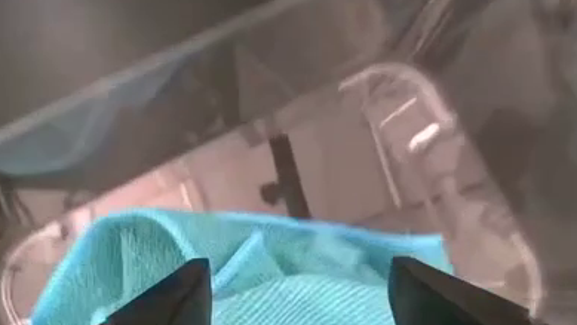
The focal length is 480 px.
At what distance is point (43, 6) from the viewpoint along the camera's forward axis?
0.236 meters

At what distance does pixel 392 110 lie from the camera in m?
0.247

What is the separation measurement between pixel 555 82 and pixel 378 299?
0.534 ft

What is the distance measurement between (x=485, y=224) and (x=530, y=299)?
4.0cm

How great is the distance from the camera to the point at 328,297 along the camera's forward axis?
17.6cm

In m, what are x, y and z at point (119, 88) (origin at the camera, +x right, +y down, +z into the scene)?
(-0.082, -0.036, 0.232)

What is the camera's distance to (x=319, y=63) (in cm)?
24.9

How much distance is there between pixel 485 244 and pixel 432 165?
46mm

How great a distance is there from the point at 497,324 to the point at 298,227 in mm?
129

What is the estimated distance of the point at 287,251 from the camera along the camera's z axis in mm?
192

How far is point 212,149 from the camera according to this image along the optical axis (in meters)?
0.230

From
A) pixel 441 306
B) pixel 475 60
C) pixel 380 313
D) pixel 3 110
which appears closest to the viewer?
pixel 441 306

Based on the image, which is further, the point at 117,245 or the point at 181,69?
the point at 181,69

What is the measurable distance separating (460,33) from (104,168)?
0.194m

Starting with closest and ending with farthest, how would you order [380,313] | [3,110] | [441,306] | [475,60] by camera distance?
[441,306] → [380,313] → [3,110] → [475,60]

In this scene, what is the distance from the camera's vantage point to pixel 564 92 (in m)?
0.262

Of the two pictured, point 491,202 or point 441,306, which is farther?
point 491,202

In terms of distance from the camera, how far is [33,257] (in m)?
0.207

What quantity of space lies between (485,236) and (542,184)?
0.041 meters

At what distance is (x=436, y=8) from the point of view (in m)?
0.265

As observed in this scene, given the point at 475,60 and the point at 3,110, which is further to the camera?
the point at 475,60

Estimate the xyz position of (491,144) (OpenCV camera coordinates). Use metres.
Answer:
(0.102, -0.008, 0.250)

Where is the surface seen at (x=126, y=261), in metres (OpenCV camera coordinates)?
(-0.066, 0.041, 0.190)
